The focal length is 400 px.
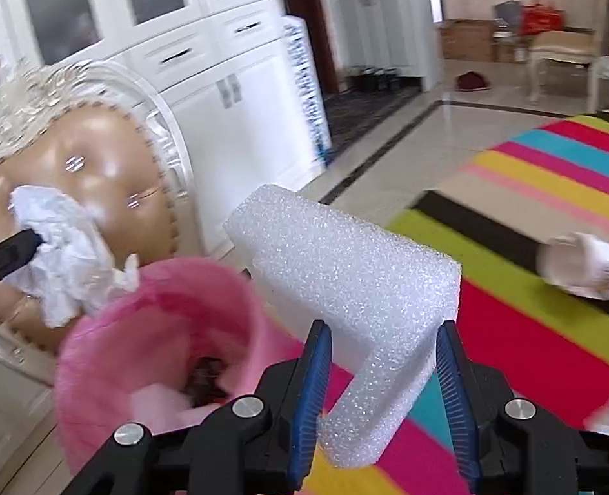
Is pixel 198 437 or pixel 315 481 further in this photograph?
pixel 315 481

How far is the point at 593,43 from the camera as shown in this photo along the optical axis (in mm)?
1901

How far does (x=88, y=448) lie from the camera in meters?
0.30

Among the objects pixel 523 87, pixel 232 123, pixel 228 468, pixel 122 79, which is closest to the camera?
pixel 228 468

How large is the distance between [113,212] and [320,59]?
3.01m

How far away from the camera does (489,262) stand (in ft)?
1.14

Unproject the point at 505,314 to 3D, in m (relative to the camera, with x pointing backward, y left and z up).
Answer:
(-0.298, -0.165, -0.058)

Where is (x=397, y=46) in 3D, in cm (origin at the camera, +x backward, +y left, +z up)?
(-285.1, -69.0, 162.1)

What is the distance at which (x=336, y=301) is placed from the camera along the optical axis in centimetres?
11.5

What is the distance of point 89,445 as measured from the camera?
30.6 cm

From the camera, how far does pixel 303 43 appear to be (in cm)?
190.3

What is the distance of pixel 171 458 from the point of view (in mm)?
70

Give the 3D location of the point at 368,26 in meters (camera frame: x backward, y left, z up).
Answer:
(-2.878, -0.453, 1.810)

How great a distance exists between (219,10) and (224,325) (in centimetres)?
148.1

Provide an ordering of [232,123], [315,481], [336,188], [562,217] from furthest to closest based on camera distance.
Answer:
[336,188] > [232,123] > [562,217] > [315,481]

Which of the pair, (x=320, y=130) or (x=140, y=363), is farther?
(x=320, y=130)

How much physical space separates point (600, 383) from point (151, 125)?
0.77 m

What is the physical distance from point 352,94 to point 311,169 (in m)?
1.39

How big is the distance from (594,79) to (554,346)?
244.8cm

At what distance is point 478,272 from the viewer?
0.34 metres

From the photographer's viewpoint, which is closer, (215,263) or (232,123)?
(215,263)

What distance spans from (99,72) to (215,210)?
112.5 cm

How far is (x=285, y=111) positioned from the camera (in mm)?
1909
